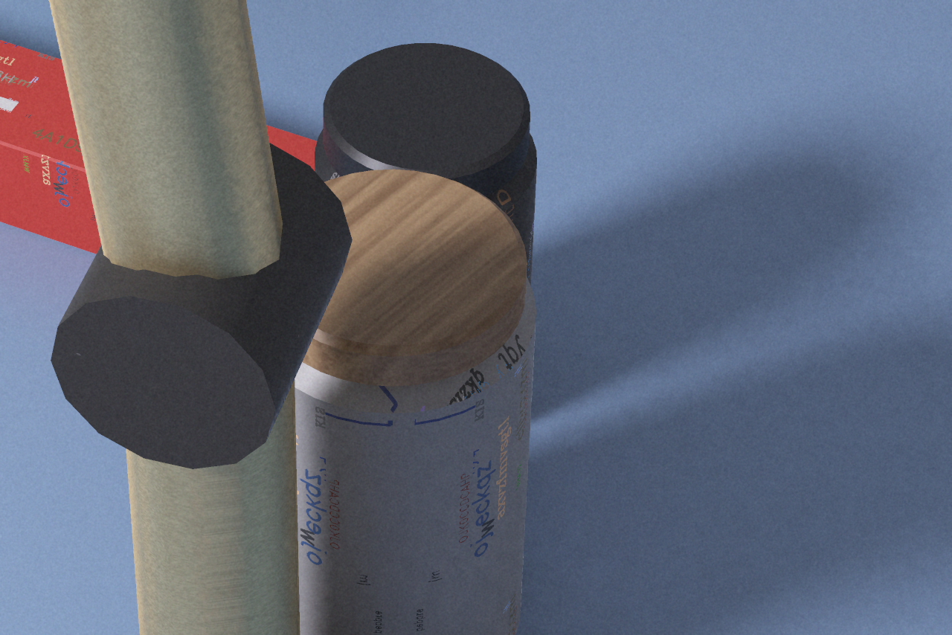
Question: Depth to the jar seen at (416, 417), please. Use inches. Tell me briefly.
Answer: From the viewpoint of this photo, the jar seen at (416, 417) is 33.5 inches away.

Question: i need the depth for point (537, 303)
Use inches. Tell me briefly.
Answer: The z-distance from the camera to point (537, 303) is 41.9 inches.

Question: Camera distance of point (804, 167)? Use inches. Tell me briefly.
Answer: Point (804, 167) sits 43.9 inches from the camera.

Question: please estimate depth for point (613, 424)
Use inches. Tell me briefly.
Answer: Point (613, 424) sits 40.4 inches from the camera.

